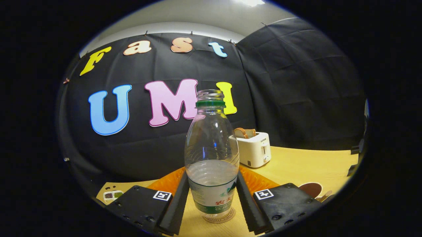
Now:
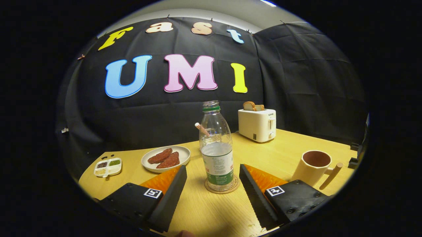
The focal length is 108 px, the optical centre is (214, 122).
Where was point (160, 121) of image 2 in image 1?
[152, 156]
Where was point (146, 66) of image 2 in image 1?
[127, 98]
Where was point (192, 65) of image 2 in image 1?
[174, 93]
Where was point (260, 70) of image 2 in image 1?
[247, 85]
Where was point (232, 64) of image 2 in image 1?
[217, 84]
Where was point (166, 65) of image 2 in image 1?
[148, 95]
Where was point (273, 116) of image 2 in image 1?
[266, 141]
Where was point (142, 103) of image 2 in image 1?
[131, 139]
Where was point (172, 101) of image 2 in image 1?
[160, 135]
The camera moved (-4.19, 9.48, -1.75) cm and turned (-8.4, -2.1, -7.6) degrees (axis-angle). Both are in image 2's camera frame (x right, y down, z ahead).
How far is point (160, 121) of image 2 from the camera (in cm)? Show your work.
Same point in image 1: (152, 156)
Lens distortion: too large to triangulate
Depth ≈ 53.9 cm
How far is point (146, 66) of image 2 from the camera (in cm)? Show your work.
Same point in image 1: (127, 98)
Lens distortion: too large to triangulate
Depth ≈ 44.9 cm
